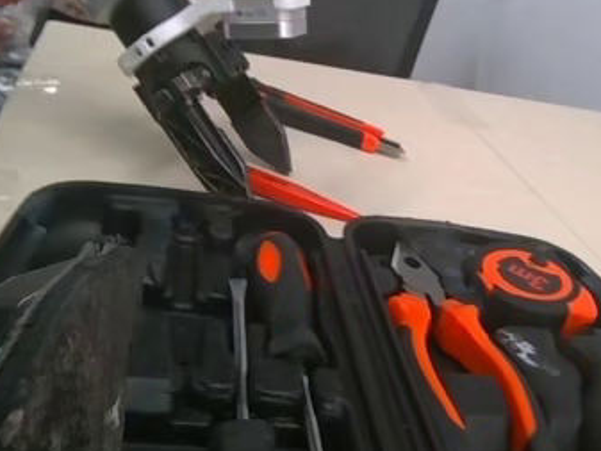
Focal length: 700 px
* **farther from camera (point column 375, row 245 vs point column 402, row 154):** point column 402, row 154
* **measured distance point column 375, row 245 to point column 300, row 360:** 115 millimeters
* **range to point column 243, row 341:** 280 millimeters
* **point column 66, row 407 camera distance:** 72 millimeters
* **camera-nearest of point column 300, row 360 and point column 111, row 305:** point column 111, row 305
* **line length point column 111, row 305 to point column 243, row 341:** 196 millimeters
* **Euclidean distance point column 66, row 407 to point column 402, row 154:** 503 millimeters
